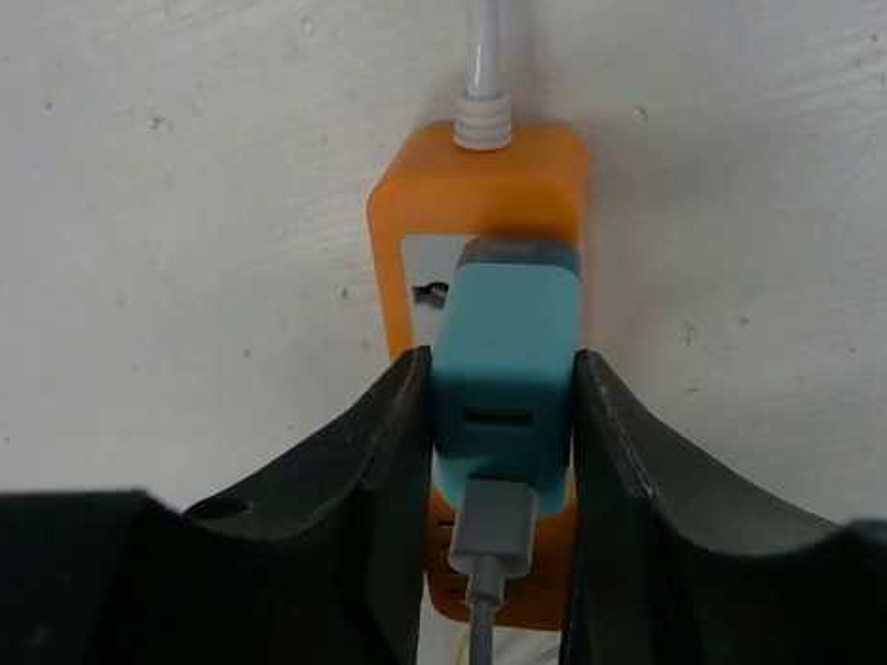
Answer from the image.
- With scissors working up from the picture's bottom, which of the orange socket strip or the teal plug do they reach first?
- The teal plug.
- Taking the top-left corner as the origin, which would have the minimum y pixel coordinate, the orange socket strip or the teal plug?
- The orange socket strip.
